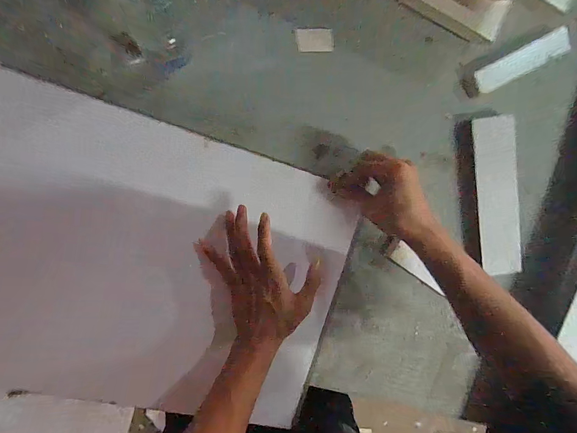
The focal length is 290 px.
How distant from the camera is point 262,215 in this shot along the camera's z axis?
1.077ft

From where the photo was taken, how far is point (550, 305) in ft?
1.481

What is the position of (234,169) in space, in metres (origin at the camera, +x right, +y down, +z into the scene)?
(-0.069, -0.060, 0.369)

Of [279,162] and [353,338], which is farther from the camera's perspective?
[353,338]

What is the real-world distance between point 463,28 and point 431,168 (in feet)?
0.617

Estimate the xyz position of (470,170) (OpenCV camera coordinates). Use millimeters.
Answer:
(267, -68, 424)

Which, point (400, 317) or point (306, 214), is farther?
point (400, 317)

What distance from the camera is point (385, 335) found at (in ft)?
1.504

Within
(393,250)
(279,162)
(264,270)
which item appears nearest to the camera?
(264,270)

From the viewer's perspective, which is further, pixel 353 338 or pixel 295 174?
pixel 353 338

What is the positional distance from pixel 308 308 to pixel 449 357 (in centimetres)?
27.9

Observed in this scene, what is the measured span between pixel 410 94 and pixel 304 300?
32.4cm

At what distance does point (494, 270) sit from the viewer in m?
0.444

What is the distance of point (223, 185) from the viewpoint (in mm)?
368

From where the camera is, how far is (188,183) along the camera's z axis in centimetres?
35.4

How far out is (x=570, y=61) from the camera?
44.1 cm

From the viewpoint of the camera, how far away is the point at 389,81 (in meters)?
0.409

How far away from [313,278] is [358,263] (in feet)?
0.312

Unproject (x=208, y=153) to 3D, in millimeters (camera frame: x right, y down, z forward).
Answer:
(-99, -78, 358)

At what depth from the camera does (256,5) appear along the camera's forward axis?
0.368 m

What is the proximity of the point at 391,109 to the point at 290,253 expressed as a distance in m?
0.253

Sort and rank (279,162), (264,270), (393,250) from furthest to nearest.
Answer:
(393,250) > (279,162) > (264,270)

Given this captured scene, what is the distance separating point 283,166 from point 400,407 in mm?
432
